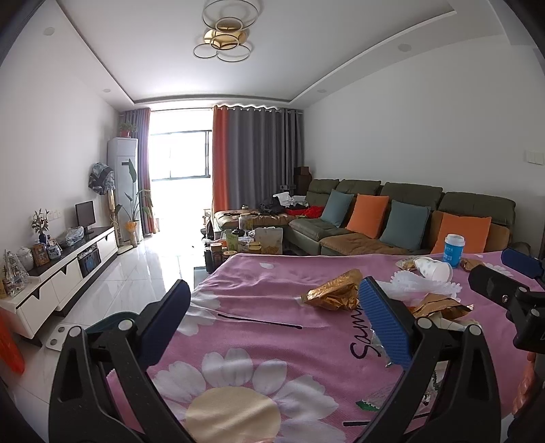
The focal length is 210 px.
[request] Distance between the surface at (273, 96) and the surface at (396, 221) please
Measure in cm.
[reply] 286.7
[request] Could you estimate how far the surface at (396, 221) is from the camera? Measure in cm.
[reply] 149.8
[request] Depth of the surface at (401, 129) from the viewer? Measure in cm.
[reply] 171.9
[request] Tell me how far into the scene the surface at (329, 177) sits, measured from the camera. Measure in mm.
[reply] 3083
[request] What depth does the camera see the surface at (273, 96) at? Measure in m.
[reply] 3.135
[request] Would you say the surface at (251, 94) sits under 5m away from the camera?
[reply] Yes
